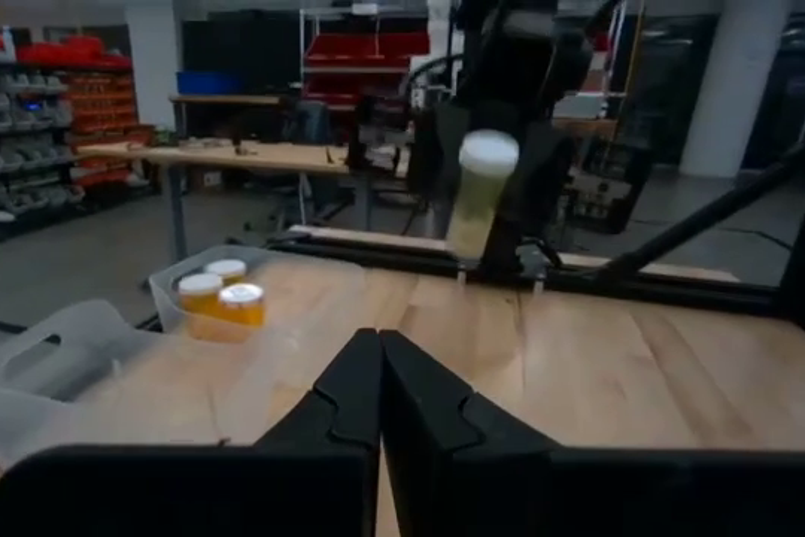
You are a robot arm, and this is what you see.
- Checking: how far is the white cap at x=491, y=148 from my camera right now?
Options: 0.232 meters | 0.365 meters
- 0.232 meters
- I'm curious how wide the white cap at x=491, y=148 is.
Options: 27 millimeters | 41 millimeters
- 27 millimeters
